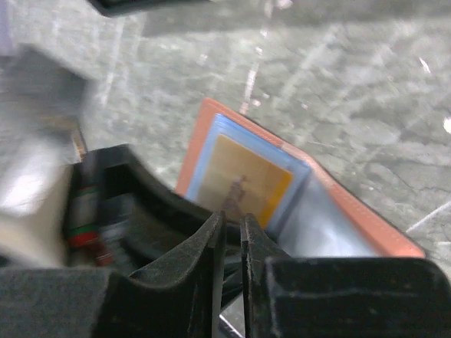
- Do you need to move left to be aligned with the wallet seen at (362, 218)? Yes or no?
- no
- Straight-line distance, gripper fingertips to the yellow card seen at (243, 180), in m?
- 0.078 meters
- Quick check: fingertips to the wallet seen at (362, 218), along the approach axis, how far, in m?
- 0.011 meters
